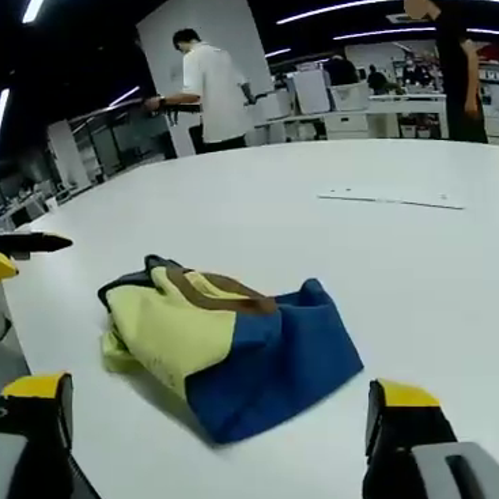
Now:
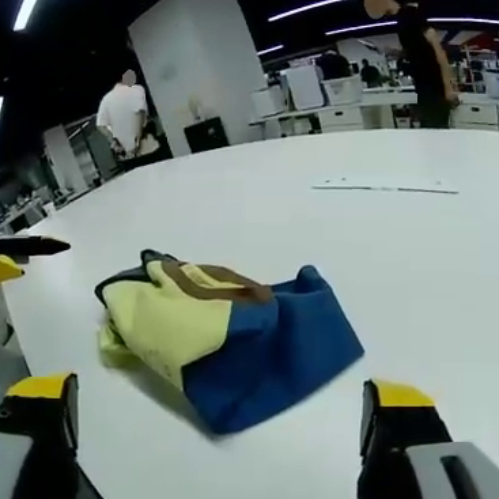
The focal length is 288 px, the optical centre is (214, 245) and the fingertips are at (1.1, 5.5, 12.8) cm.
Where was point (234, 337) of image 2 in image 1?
[238, 349]
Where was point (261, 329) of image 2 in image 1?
[264, 341]
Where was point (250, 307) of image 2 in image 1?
[254, 319]
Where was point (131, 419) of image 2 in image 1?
[133, 425]
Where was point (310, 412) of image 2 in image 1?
[312, 424]
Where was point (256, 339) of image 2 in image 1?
[260, 351]
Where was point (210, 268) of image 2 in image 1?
[214, 277]
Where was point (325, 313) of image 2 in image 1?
[327, 327]
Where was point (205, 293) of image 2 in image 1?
[210, 302]
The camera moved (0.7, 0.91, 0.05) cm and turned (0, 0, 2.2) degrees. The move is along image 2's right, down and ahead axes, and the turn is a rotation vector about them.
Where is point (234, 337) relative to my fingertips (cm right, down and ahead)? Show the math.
Same point in image 1: (238, 349)
Lens distortion: too large to triangulate
Estimated depth ≈ 21.4 cm
Right of the camera ≈ 1.6 cm
Down from the camera ≈ 7.2 cm
Offset = (right, down, depth) - fingertips = (1.6, 7.2, 21.4) - (1.1, 5.5, 12.8) = (0.5, 1.7, 8.6) cm
Would the fingertips close on that exact spot? no
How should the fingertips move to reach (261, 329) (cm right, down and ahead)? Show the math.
Same point in image 1: (264, 341)
Lens distortion: too large to triangulate
Estimated depth ≈ 22.5 cm
Right of the camera ≈ 3.8 cm
Down from the camera ≈ 6.9 cm
Offset = (right, down, depth) - fingertips = (3.8, 6.9, 22.5) - (1.1, 5.5, 12.8) = (2.7, 1.4, 9.7) cm
Would the fingertips close on that exact spot? no
